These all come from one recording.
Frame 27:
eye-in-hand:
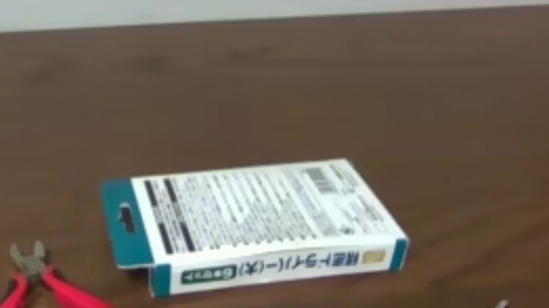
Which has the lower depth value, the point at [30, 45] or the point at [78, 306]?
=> The point at [78, 306]
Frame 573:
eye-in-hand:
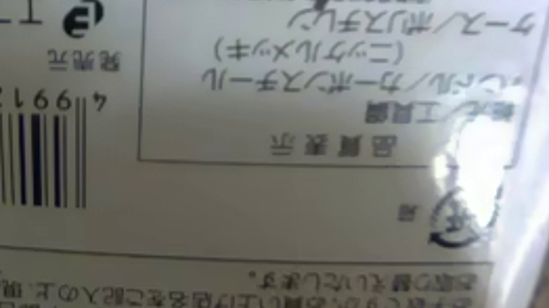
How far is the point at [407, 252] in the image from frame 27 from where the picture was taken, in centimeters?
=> Around 39 cm
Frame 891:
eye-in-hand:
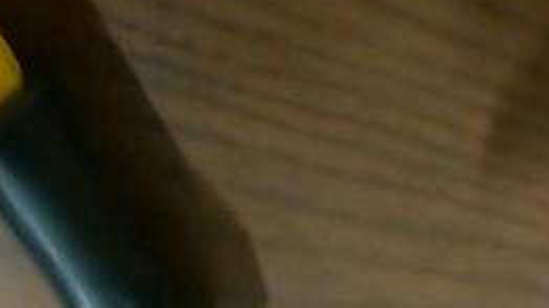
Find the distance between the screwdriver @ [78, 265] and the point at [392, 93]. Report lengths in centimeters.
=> Around 6 cm
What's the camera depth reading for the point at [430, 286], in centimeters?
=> Around 14 cm
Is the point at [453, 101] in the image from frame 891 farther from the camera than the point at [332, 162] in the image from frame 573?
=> Yes
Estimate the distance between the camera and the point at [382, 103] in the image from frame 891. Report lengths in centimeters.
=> Around 12 cm
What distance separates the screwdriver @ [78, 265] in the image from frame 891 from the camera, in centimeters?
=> Around 10 cm
